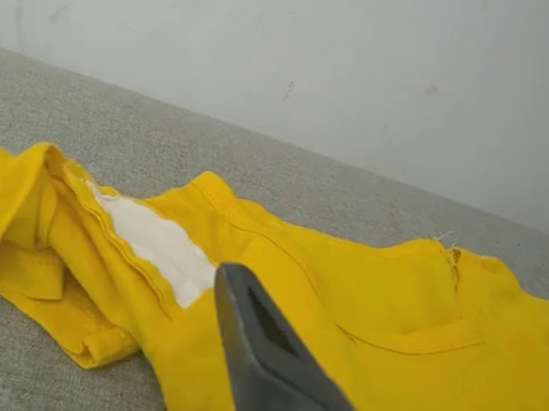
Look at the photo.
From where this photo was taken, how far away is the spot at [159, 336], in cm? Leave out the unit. 17.5
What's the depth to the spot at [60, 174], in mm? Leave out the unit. 179
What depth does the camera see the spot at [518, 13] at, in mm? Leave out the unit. 547
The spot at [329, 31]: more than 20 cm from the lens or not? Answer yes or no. Yes.
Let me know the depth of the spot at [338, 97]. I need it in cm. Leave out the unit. 57.6
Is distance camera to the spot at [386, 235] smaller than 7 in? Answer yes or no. No.
